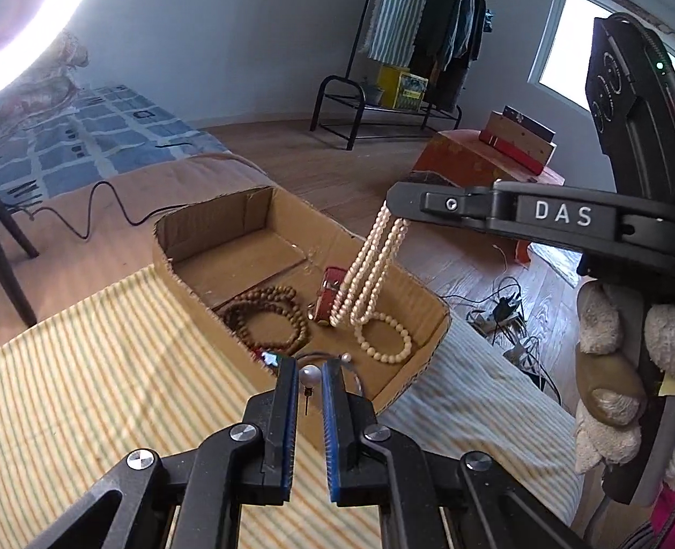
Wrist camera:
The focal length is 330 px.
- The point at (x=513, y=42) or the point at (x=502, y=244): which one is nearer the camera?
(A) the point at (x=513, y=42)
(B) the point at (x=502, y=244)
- (B) the point at (x=502, y=244)
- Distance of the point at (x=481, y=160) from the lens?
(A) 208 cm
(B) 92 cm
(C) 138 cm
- (C) 138 cm
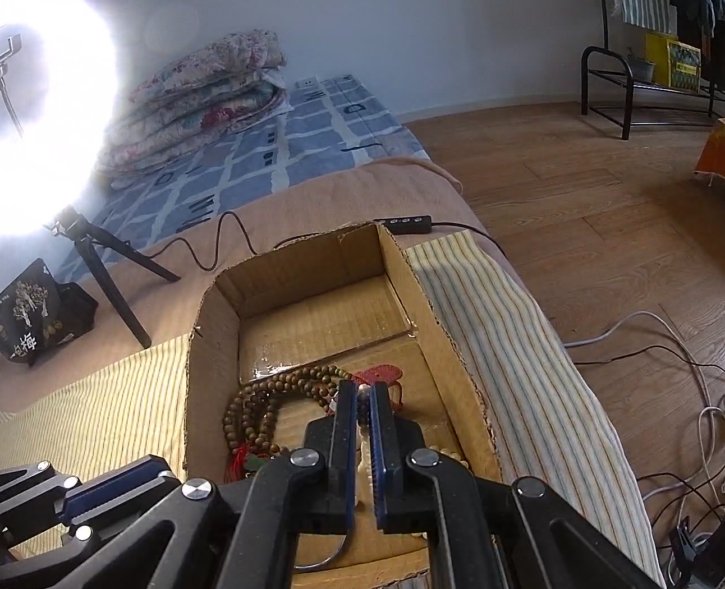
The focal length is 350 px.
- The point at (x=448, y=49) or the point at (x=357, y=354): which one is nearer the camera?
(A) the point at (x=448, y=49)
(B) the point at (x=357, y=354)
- (B) the point at (x=357, y=354)
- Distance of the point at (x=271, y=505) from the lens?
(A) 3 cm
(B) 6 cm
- (B) 6 cm
